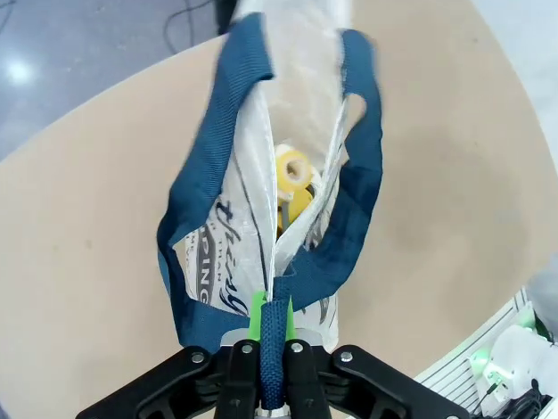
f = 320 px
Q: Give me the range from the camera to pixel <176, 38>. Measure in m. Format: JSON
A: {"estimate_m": 1.296}
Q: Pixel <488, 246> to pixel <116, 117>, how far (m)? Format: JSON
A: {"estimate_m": 0.612}
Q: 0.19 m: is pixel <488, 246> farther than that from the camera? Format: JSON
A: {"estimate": true}
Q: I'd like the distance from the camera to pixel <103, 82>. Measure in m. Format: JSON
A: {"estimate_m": 1.240}
